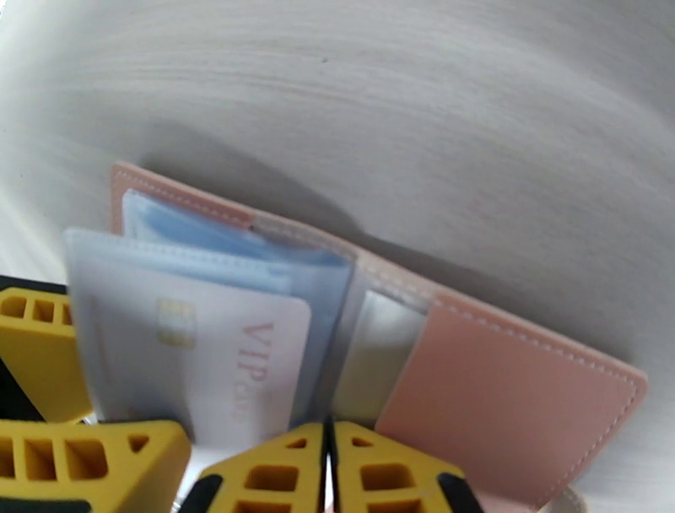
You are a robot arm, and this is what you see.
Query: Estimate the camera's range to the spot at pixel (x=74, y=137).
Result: 11.1 cm
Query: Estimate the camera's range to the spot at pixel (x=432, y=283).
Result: 6.8 cm
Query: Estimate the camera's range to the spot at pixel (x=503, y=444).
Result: 6.8 cm
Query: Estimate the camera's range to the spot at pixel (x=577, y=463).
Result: 6.1 cm
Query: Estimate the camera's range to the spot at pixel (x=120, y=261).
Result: 6.0 cm
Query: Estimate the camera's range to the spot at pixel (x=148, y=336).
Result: 6.7 cm
